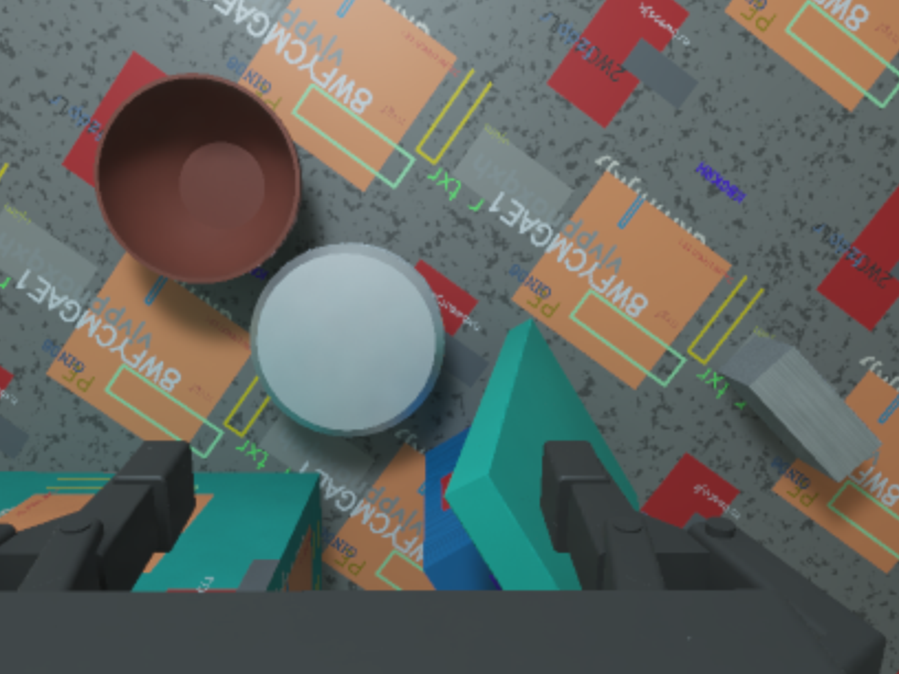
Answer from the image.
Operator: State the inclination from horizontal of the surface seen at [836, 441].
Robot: 0°
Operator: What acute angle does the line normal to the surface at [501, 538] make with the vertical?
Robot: 13°
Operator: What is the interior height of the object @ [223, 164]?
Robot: 4 cm
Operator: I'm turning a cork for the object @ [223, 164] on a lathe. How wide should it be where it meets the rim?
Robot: 8 cm
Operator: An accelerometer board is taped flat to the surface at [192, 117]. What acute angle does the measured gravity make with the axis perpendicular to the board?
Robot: 49°
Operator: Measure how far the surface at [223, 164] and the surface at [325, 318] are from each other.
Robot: 9 cm
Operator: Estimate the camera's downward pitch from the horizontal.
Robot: 82°
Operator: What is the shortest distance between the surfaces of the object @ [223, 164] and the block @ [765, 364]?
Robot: 21 cm
